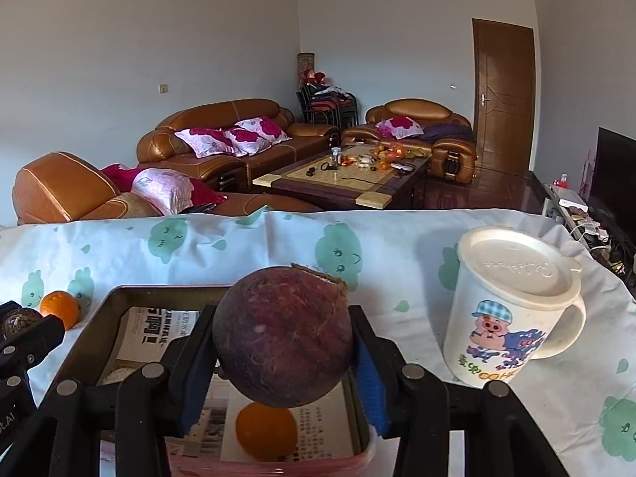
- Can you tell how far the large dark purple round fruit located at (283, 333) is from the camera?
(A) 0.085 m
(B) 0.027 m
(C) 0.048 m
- A
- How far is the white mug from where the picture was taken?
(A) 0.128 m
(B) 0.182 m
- A
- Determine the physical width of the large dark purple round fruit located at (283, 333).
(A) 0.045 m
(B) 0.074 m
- A
